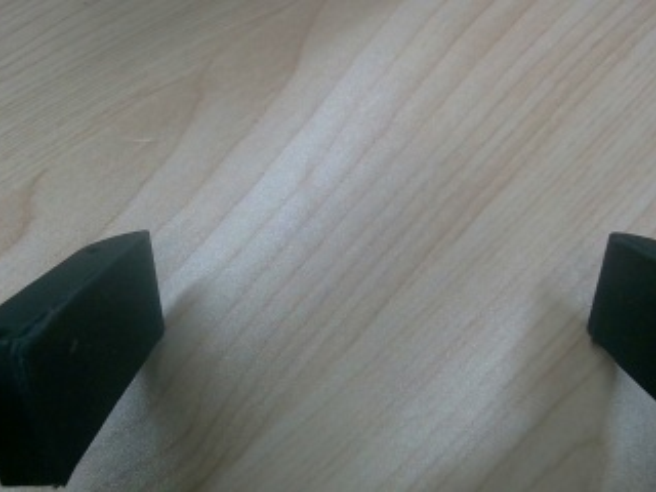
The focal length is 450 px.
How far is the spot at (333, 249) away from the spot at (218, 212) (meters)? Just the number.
0.038
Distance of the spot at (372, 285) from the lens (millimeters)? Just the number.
132
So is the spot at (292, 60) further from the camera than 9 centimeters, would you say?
yes
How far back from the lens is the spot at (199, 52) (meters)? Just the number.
0.163
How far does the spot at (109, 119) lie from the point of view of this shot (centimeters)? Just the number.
15.2
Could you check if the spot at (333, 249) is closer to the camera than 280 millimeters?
yes
